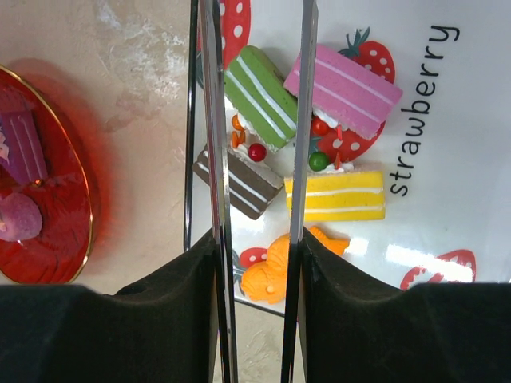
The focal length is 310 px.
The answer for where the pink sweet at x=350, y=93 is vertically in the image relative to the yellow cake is up.
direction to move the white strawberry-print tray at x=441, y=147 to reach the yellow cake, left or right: left
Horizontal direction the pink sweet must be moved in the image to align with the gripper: left.
